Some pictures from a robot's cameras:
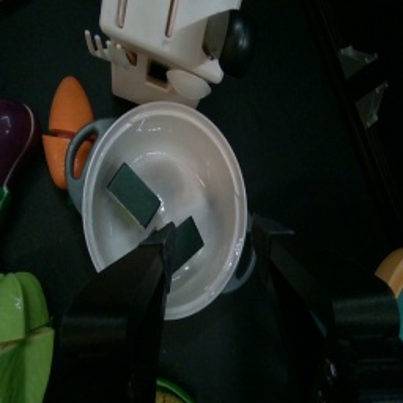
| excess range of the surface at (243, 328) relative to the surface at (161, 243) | 120 mm |
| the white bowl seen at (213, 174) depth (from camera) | 202 mm |
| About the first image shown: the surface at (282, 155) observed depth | 280 mm |
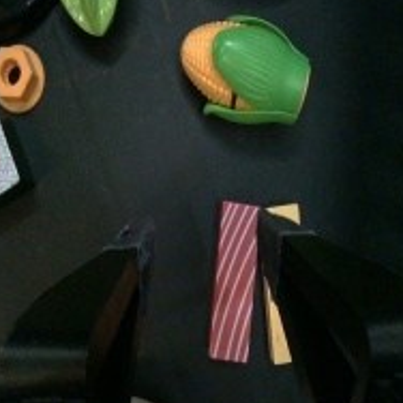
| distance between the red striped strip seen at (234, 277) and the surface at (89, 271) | 128 mm |
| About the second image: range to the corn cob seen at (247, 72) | 192 mm |
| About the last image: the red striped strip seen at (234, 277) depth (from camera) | 215 mm |
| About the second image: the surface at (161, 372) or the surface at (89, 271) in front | the surface at (89, 271) |
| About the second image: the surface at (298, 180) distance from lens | 227 mm |
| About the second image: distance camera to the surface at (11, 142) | 197 mm |
